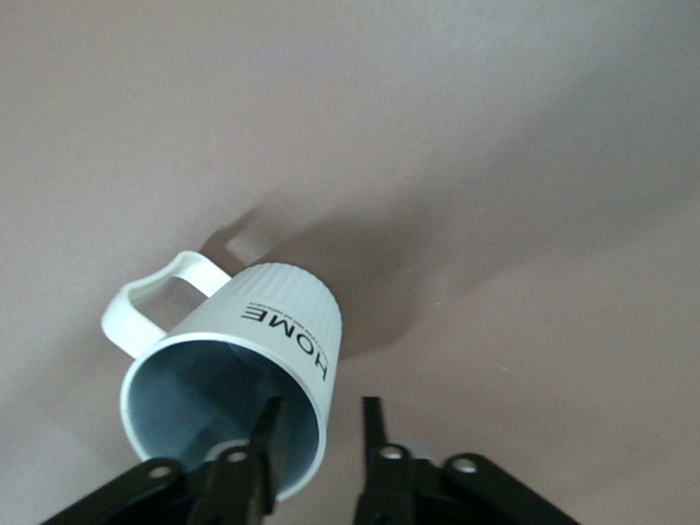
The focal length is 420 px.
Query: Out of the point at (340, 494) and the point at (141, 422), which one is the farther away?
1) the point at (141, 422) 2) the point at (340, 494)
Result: 2
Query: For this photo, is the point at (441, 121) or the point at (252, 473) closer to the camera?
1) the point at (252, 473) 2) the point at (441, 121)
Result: 1
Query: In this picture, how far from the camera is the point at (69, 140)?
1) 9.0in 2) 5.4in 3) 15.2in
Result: 1
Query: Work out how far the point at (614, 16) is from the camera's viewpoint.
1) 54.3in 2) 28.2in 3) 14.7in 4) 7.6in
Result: 4
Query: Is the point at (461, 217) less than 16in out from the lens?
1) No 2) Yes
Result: 2
